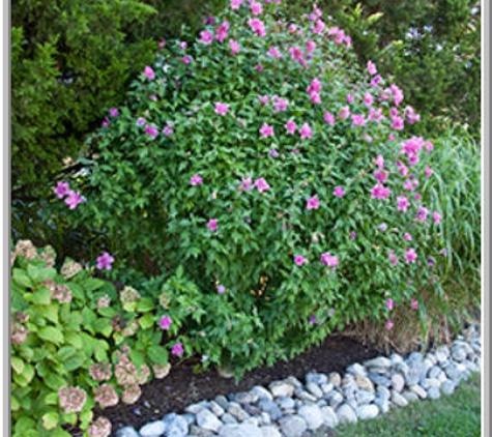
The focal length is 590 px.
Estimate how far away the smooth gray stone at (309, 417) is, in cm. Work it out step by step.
Endpoints: (304, 404), (320, 427)
Real size ≈ 12.5 cm
Apparent size = sqrt((320 - 304)^2 + (427 - 404)^2) = 28 px
Distance = focal length * real size / apparent size = 590 * 12.5 / 28 = 263.4 cm
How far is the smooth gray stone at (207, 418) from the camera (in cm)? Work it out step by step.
Endpoints: (196, 413), (218, 430)
Real size ≈ 11.6 cm
Apparent size = sqrt((218 - 196)^2 + (430 - 413)^2) = 28 px
Distance = focal length * real size / apparent size = 590 * 11.6 / 28 = 244.4 cm
